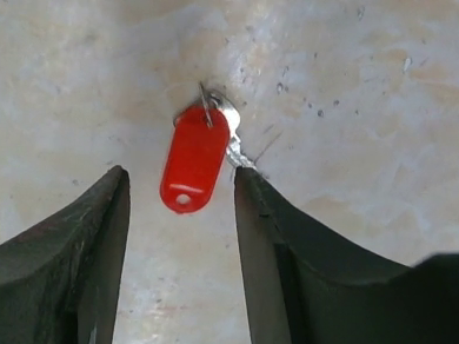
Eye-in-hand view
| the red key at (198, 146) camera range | 18 cm |
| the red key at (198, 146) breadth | 2 cm |
